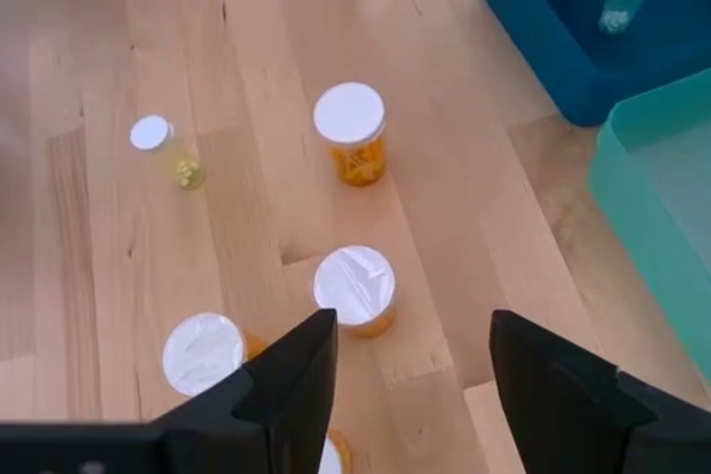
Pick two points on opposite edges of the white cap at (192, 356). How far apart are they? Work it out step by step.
Actual size ~ 4.4 cm
Edges: (166, 374), (236, 327)
Size in pixels = sqrt((236 - 166)**2 + (374 - 327)**2) = 84 px
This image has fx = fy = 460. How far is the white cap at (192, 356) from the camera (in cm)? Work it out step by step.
Depth = focal length * actual size / size in pixels = 460 * 4.4 / 84 = 24.1 cm
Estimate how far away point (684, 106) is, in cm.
31.4
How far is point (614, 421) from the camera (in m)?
0.06
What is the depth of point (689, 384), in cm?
28.1
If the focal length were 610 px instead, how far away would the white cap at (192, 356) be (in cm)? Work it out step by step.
Depth = focal length * actual size / size in pixels = 610 * 4.4 / 84 = 32.0 cm
